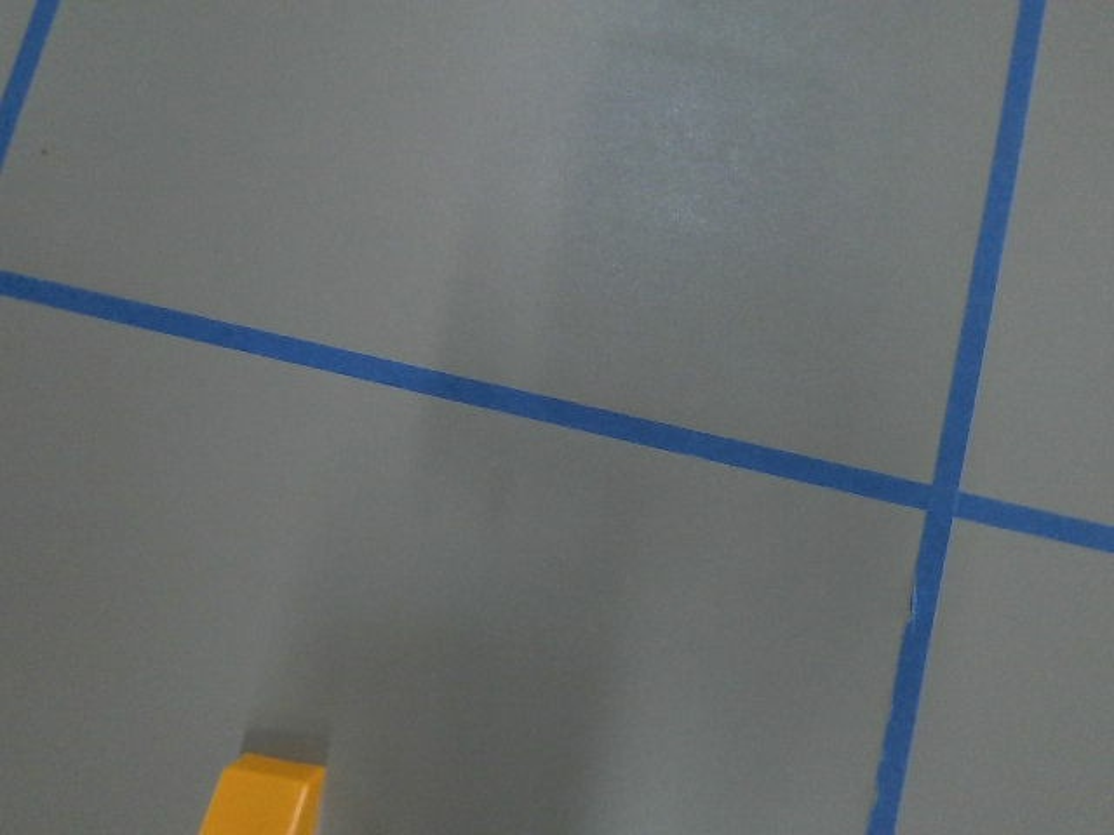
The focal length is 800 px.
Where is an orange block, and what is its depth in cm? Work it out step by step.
Pixel: (265, 795)
Endpoints: (215, 792), (318, 809)
Size in the image = sqrt((318 - 215)^2 + (809 - 792)^2) = 104 px
True size ≈ 3.5 cm
Distance from the camera = focal length * true size / size in the image = 800 * 3.5 / 104 = 26.9 cm
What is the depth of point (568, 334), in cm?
31.4
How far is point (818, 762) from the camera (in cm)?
29.1
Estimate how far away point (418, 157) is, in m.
0.325
